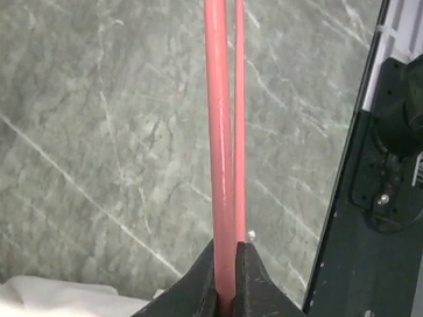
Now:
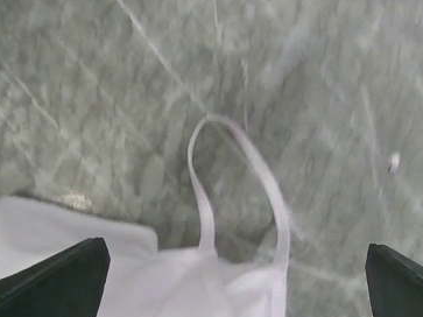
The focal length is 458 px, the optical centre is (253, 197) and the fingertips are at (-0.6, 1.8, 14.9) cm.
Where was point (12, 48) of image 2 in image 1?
out of view
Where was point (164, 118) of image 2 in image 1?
[93, 232]
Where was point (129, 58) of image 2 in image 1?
[65, 199]
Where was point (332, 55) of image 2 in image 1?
[197, 175]
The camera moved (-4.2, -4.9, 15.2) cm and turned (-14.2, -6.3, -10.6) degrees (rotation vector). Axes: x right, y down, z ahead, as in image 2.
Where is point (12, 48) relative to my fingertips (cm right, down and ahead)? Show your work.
In image 1: out of view, so can't triangulate
Depth by eye ≈ 25.9 cm
Right of the camera ≈ -13.8 cm
Down from the camera ≈ -8.5 cm
From the fingertips = (right, down, depth) - fingertips = (-13.8, -8.5, 25.9) - (-0.6, 1.8, 14.9) = (-13.2, -10.3, 11.0) cm
Is that point where the fingertips would close? no
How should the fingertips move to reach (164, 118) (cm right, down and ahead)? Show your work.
In image 1: (93, 232)
Lens distortion: small
Without the rotation = (93, 232) rotated by (14.2, 6.3, 10.6) degrees = (152, 94)
Shift in y = 94 - 118 = -24 px
Pixels from centre = 94 - 197 = -103 px
Depth = (focal length × move down - pixels from centre × move ahead) / shift = (458 × (-4.9) - (-103) × 15.2) / (-24) = (-2244.2 - (-1565.6)) / (-24) = -678.6 / (-24) = 28.3 cm
Right of the camera = (x - centre x) × depth / focal length = (164 - 253) × 28.3 / 458 = -5.5 cm
Down from the camera = (y - centre y) × depth / focal length = (118 - 197) × 28.3 / 458 = -4.9 cm
From the fingertips = (right, down, depth) - fingertips = (-5.5, -4.9, 28.3) - (-0.6, 1.8, 14.9) = (-4.9, -6.7, 13.4) cm
Is that point where the fingertips would close? no
